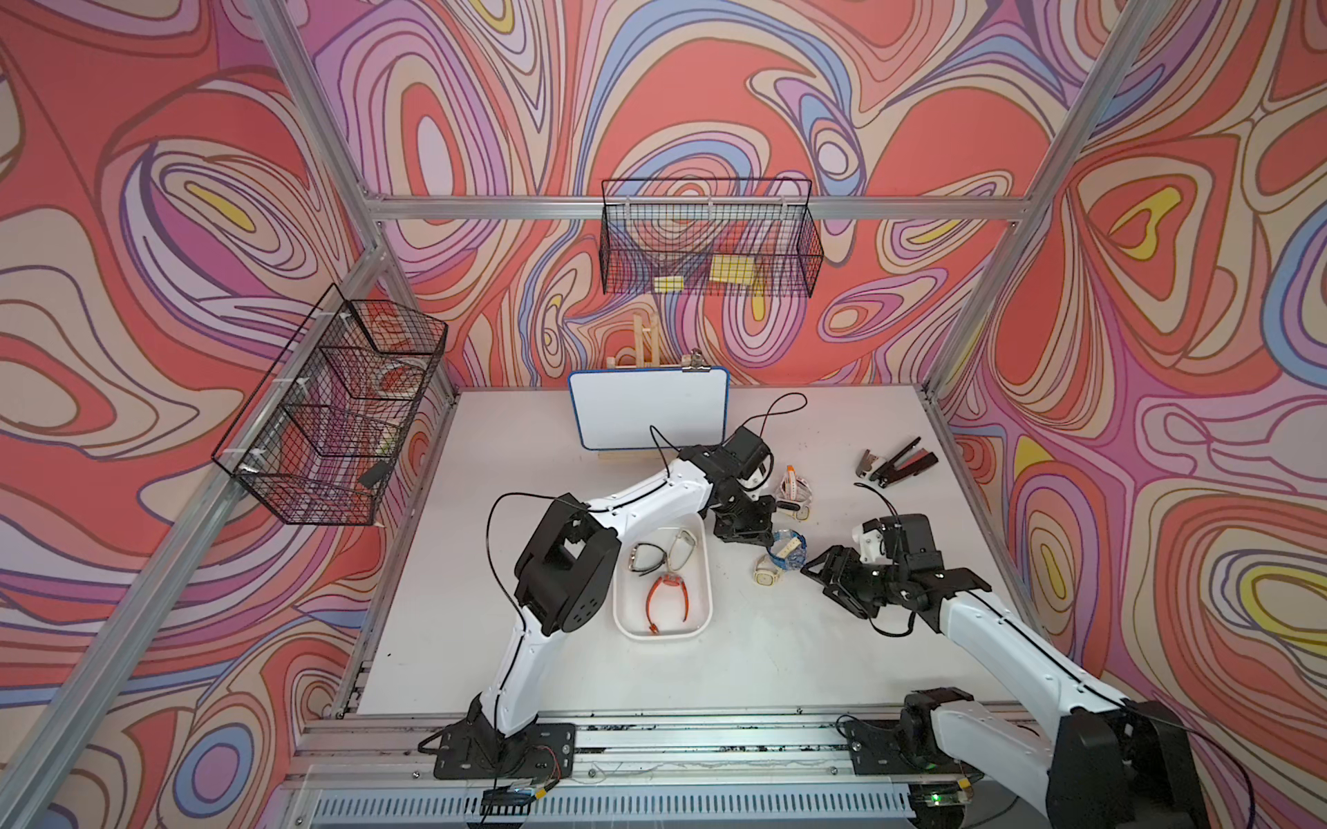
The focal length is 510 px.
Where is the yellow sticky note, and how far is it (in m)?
(731, 269), 0.911 m
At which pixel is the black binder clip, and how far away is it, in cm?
(695, 366), 92.1 cm
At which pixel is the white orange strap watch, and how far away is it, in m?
(792, 487), 0.987 m
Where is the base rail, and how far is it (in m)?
(361, 764), 0.744 m
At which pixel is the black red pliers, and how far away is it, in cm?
(911, 459), 107.5 cm
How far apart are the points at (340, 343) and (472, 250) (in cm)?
31.3
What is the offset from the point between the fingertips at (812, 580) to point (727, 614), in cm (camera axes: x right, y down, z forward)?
-14.1, 6.7, 2.8
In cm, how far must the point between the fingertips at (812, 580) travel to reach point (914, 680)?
21.6
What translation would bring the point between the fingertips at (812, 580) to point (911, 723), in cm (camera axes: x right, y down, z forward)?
7.5, 13.3, -19.5
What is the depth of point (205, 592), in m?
0.633
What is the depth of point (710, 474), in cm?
67.2
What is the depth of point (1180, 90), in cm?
66.1
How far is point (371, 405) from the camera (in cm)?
95.2
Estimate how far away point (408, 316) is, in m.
0.847
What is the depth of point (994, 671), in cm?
53.1
